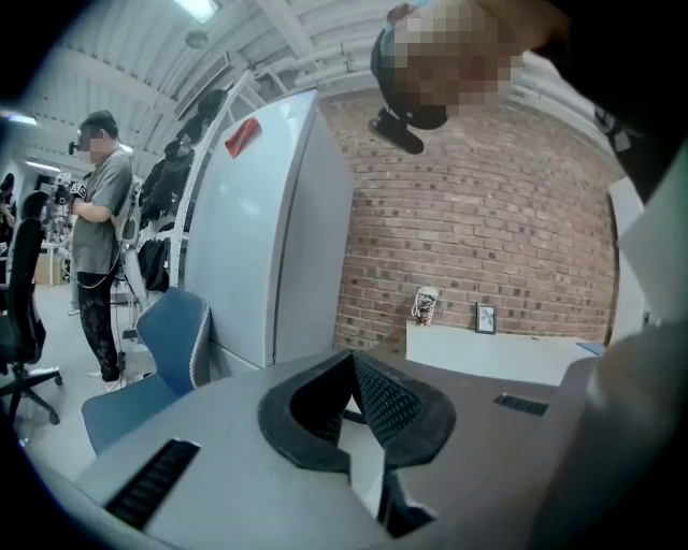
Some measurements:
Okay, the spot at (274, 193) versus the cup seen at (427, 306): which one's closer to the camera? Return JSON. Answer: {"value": "spot at (274, 193)"}
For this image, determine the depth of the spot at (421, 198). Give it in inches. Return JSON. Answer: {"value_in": 30.9}
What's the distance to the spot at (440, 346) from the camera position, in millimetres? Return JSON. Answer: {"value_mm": 490}
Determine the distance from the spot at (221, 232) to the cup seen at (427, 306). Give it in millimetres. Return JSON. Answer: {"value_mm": 813}
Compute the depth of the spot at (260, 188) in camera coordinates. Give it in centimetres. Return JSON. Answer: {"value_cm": 35.8}
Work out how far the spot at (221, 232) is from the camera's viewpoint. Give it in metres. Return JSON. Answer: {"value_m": 0.399}
